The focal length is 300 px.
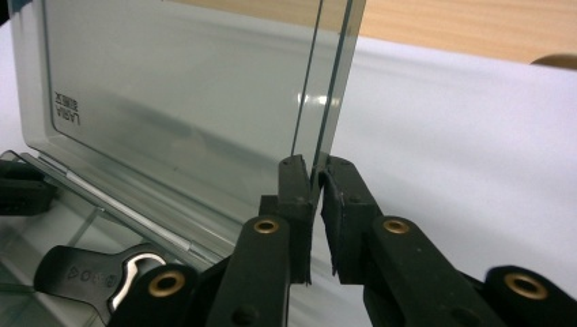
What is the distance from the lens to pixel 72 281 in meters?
0.16

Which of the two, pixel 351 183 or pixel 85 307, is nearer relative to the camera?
pixel 351 183

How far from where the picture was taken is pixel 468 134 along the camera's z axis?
16.4 centimetres

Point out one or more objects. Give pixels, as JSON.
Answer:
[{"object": "upright clear lid", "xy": [191, 102]}]

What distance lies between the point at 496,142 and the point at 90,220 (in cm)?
25.0

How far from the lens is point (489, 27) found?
0.731ft

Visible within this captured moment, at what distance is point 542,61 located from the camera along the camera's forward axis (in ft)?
0.65

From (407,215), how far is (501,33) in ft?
0.56

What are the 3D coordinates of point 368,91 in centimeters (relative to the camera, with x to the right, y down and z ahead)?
(5.3, -4.7, 19.3)

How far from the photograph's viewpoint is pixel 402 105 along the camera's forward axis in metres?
0.18

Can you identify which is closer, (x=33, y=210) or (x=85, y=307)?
(x=85, y=307)

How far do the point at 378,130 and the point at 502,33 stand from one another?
0.445 ft

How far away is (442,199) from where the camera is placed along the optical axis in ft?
0.50

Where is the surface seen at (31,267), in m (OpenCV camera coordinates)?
(-0.163, 0.066, 0.187)

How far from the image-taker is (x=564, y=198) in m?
0.14

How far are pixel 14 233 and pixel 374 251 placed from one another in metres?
0.25

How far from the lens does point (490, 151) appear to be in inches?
6.19
